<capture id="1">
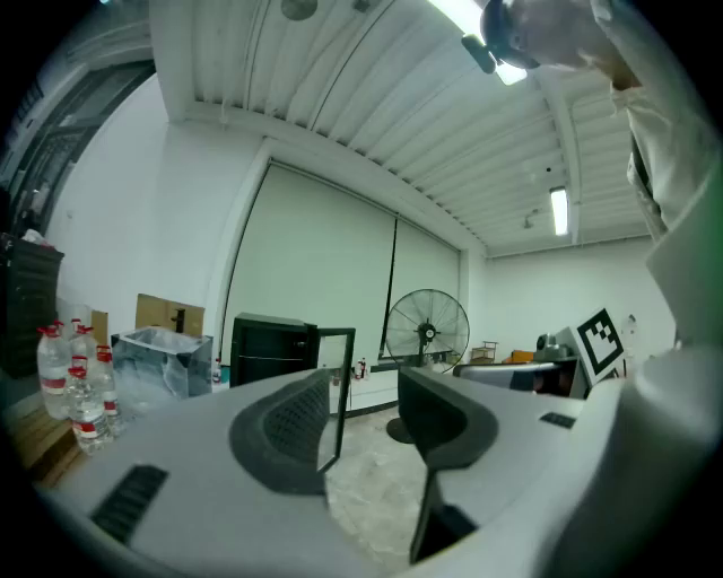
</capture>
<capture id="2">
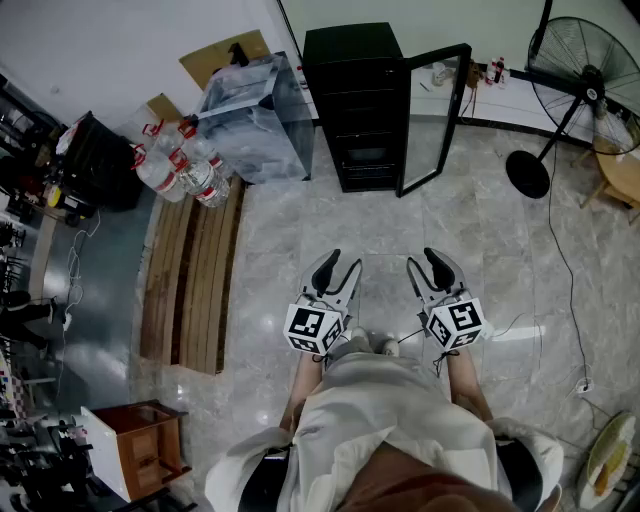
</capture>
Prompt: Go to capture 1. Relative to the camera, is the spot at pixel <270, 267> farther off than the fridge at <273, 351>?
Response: yes

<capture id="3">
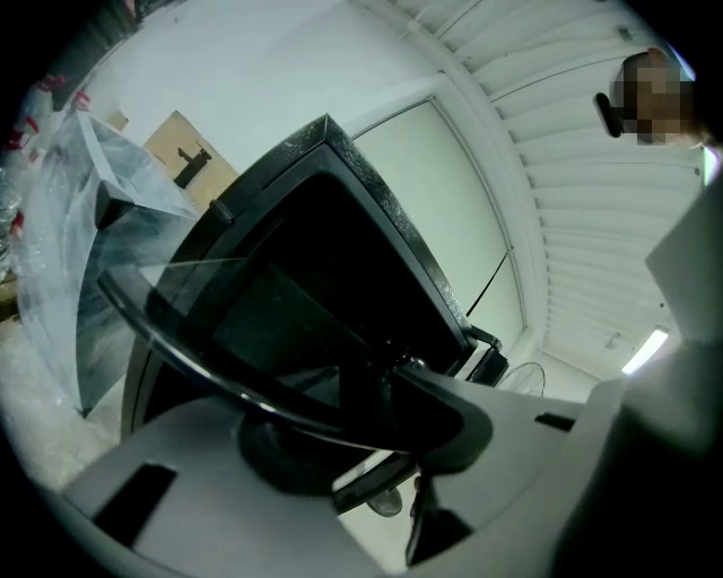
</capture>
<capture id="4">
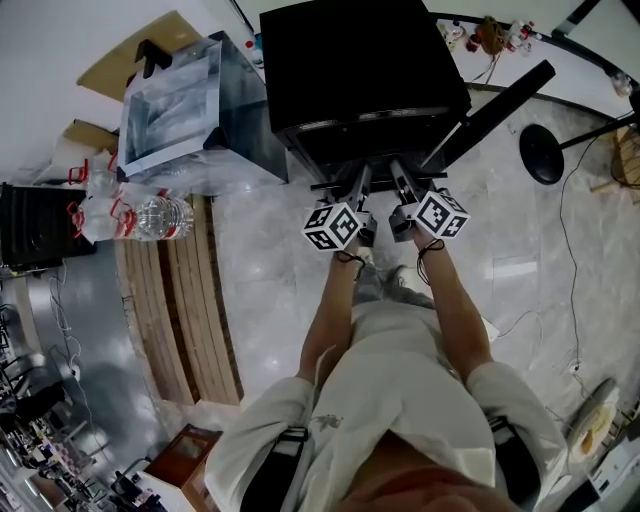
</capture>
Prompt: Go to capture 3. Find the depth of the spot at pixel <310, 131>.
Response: about 0.10 m

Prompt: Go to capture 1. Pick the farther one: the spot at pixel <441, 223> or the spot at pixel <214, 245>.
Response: the spot at pixel <441, 223>

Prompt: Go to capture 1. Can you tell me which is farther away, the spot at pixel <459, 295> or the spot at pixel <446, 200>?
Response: the spot at pixel <459, 295>

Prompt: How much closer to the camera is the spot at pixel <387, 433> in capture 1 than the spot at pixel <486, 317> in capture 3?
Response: 0.32 m

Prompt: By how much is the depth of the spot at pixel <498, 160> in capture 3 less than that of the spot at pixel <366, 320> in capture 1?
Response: 0.93 m

